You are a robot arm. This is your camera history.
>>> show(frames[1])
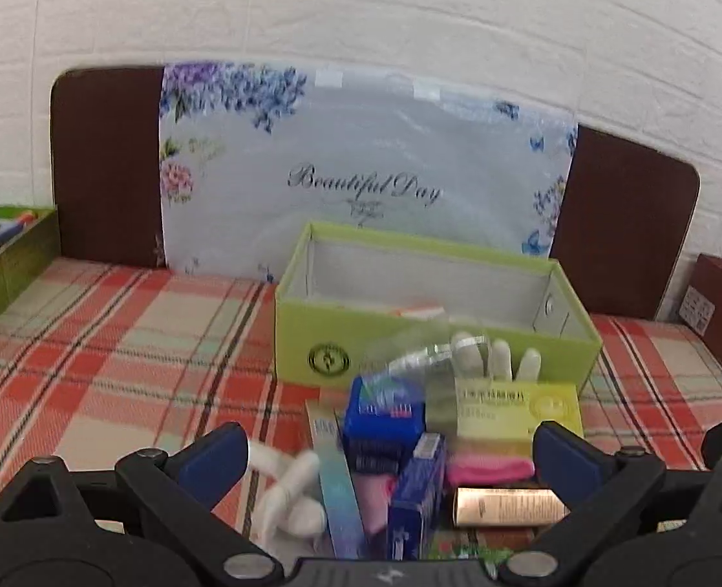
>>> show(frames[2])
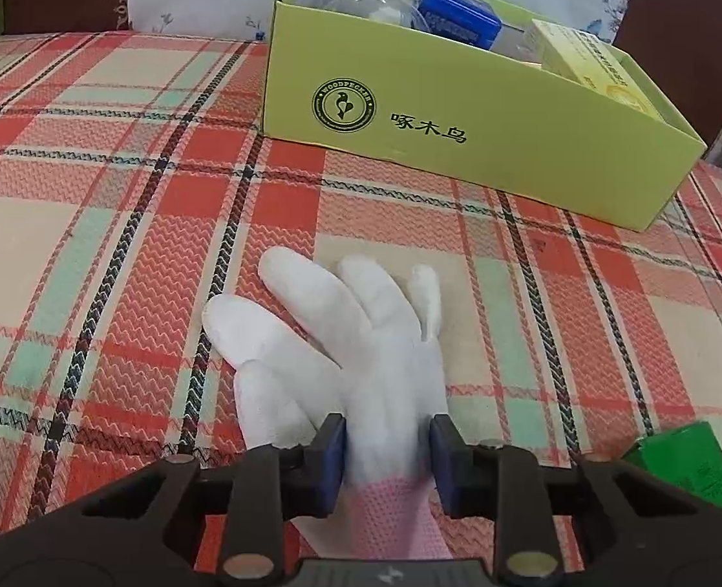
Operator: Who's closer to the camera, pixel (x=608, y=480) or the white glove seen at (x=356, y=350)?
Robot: Pixel (x=608, y=480)
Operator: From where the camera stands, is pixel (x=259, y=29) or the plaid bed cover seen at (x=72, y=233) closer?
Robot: The plaid bed cover seen at (x=72, y=233)
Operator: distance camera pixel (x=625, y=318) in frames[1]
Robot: Around 0.588 metres
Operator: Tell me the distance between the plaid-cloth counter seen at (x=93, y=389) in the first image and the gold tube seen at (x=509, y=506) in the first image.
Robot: Around 0.344 metres
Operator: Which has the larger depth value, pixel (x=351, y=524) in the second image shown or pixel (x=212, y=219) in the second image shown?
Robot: Pixel (x=212, y=219) in the second image shown
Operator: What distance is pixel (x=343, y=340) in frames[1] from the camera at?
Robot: Around 0.381 metres
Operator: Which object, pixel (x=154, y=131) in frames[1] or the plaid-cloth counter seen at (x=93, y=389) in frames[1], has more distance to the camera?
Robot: Pixel (x=154, y=131) in frames[1]
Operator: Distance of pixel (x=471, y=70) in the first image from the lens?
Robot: Around 0.489 metres
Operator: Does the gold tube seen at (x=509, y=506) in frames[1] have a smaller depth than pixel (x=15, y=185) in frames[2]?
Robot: No
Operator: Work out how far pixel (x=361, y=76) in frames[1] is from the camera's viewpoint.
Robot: Around 0.483 metres
